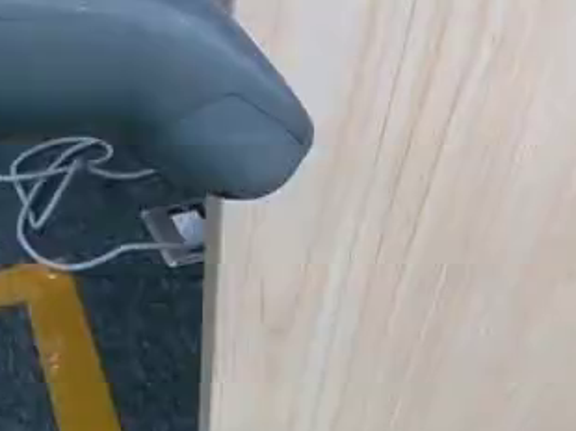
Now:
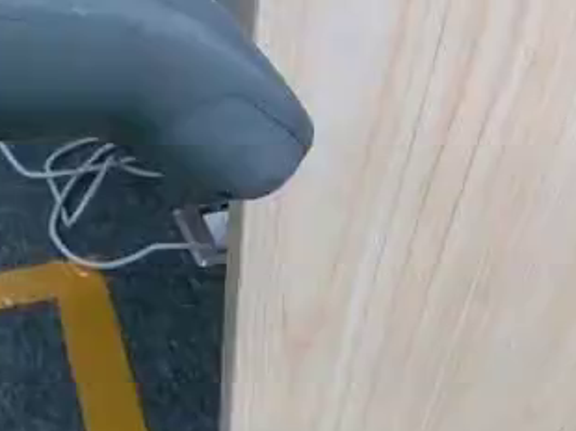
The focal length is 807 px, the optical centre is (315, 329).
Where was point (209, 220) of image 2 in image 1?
[177, 220]
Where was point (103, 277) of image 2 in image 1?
[72, 279]
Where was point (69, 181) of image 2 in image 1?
[36, 184]
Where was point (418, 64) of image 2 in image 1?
[389, 52]
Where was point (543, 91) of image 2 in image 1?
[507, 79]
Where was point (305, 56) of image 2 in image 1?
[281, 45]
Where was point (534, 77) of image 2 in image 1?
[498, 64]
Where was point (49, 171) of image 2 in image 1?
[14, 174]
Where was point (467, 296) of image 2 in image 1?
[438, 280]
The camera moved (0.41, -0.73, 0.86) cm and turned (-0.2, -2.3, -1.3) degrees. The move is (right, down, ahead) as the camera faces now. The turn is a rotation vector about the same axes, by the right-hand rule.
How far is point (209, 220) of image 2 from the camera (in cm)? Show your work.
In image 1: (177, 220)
Lens distortion: small
With the camera's turn undone = (177, 220) rotated by (0.2, 2.3, 1.3) degrees = (213, 215)
Disparity in y = 215 − 220 = -5 px, too small to triangulate
Depth ≈ 109.7 cm
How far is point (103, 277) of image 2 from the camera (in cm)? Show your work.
In image 1: (72, 279)
Lens distortion: small
With the camera's turn undone = (72, 279) rotated by (0.2, 2.3, 1.3) degrees = (108, 272)
Disparity in x = 108 − 103 = 5 px, too small to triangulate
Depth ≈ 102.6 cm
